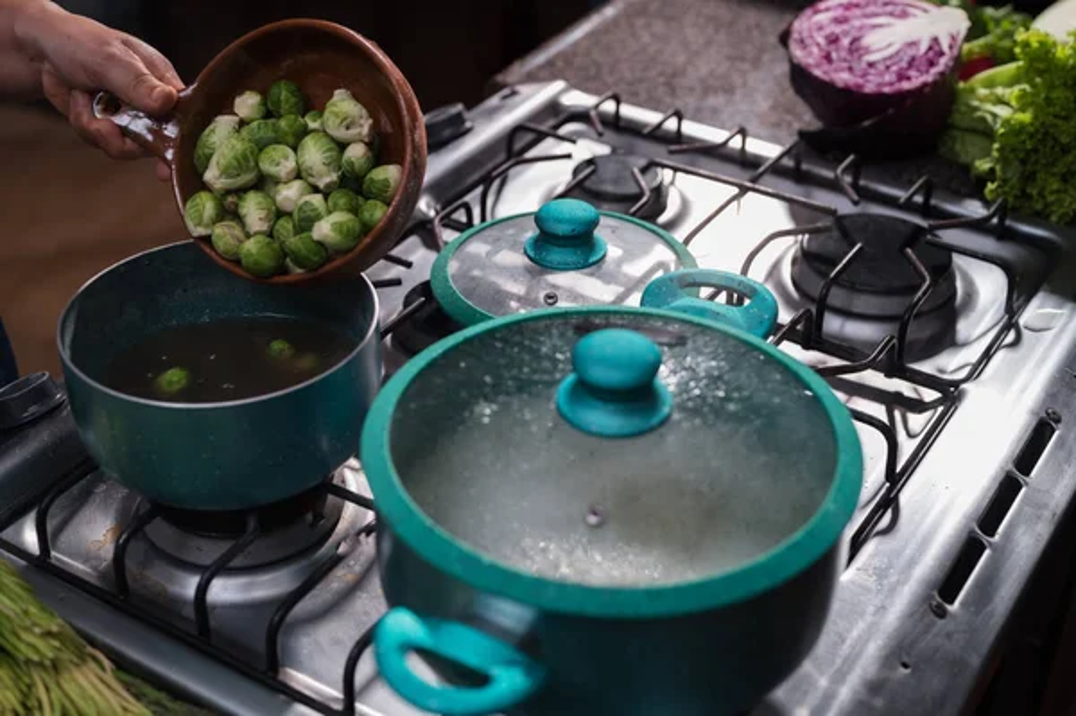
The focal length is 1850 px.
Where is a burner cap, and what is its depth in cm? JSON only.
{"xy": [232, 524], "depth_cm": 108.3}
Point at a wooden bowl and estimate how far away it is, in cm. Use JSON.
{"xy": [316, 78], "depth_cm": 117.6}
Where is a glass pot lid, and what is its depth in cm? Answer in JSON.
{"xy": [614, 458], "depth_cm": 91.5}
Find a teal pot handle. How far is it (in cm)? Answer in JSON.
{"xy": [714, 311], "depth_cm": 108.2}
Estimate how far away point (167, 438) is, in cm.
99.0
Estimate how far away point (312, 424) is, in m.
1.007
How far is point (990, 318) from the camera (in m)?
1.299
